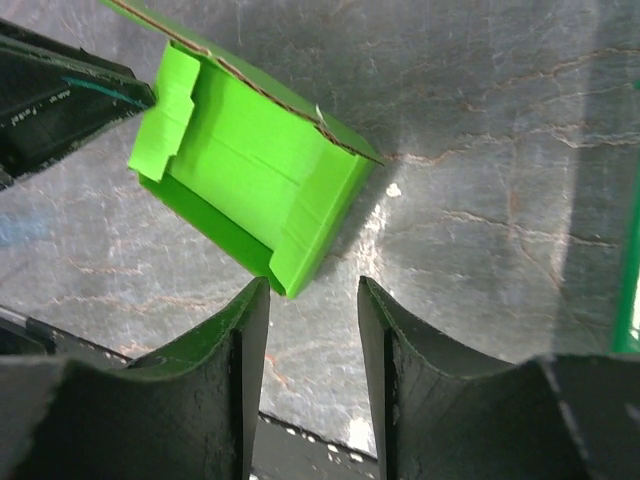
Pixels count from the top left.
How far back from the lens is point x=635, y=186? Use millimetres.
Around 148 mm.
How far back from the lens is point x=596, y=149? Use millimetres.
Around 152 mm.
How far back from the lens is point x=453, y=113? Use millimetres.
Around 174 mm.
